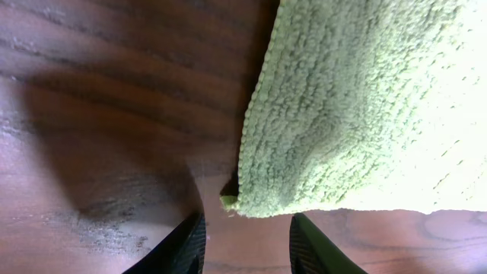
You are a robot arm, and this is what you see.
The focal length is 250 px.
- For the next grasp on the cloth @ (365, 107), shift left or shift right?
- Right, no doubt.
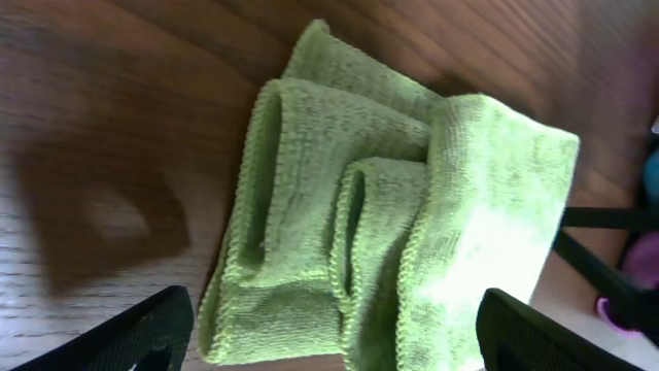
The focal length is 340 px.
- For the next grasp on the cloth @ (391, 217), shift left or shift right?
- Right, no doubt.
